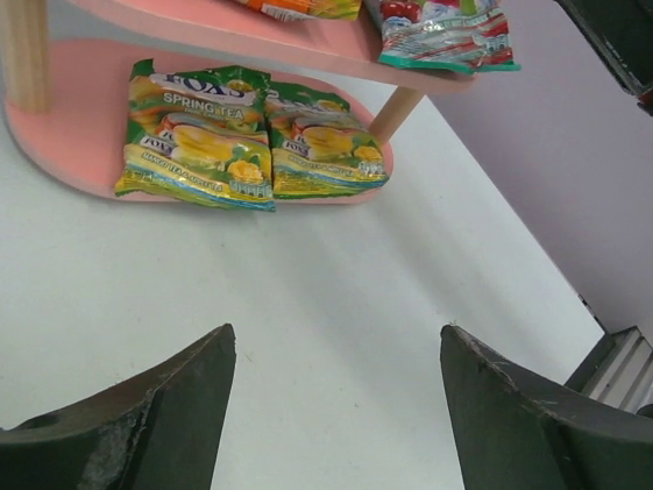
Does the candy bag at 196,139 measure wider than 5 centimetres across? Yep
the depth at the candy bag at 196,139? Somewhere near 39.3 centimetres.
